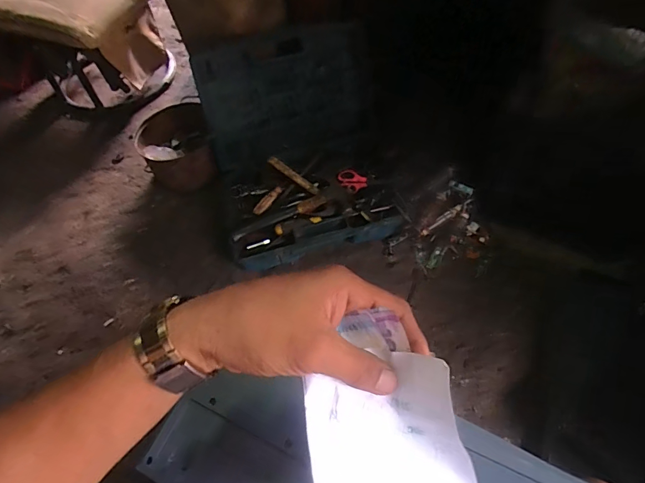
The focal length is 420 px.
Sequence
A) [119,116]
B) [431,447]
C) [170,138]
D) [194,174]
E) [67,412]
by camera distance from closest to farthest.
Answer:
[67,412] → [431,447] → [194,174] → [170,138] → [119,116]

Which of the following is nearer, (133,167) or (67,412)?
(67,412)

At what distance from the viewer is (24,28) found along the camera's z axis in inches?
47.26

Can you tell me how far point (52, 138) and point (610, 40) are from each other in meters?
1.56

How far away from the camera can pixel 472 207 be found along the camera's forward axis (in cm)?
95.4

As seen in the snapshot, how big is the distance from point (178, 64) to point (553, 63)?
45.64 inches

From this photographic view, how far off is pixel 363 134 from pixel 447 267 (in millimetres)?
409

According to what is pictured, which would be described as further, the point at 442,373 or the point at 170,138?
the point at 170,138

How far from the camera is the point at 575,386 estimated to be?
0.73m

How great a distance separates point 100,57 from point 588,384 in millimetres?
1377

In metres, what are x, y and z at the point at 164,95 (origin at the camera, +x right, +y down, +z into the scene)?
(-0.526, -0.487, 1.383)

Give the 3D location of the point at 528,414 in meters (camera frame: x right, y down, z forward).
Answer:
(0.378, 0.317, 0.761)

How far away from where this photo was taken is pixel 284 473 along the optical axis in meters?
0.35

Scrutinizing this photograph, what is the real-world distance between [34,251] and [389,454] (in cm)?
105.1

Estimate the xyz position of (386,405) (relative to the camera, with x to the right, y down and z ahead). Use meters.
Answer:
(0.041, 0.104, 0.263)

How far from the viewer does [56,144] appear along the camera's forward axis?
1.39 metres

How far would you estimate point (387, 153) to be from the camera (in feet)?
3.43

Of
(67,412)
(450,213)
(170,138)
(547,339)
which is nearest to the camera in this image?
(67,412)

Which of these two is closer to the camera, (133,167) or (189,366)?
(189,366)

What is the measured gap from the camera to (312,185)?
1.00 metres

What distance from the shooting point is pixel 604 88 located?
2.580 ft

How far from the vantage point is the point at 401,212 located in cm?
95.0

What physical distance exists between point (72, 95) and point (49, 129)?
0.14 m
